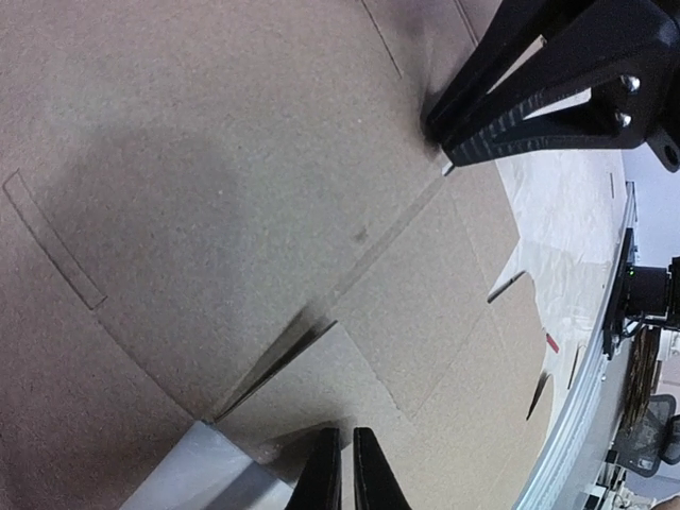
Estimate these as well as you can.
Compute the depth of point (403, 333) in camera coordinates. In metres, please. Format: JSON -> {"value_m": 0.119}
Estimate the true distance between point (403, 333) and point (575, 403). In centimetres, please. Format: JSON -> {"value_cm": 29.7}
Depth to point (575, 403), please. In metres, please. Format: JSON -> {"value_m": 0.296}
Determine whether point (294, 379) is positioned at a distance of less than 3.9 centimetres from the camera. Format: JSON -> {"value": false}
